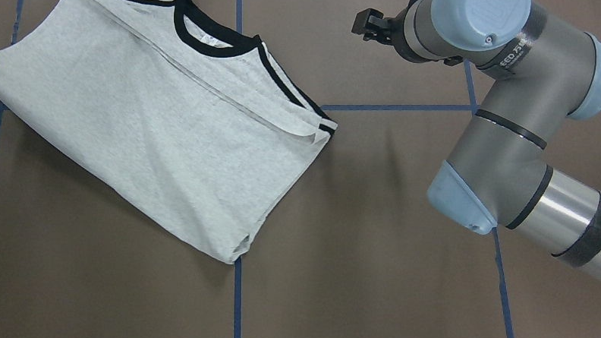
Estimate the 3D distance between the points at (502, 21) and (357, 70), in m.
0.458
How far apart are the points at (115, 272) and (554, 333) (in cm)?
65.2
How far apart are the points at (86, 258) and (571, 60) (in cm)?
67.2
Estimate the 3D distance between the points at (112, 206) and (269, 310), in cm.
29.0
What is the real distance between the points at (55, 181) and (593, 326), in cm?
84.9
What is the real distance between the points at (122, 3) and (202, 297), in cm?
52.6
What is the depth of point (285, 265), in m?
0.802
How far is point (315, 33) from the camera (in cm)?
95.1
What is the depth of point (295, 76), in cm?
92.2
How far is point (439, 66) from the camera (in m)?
0.932
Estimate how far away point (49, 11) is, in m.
0.947
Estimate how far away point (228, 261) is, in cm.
79.1
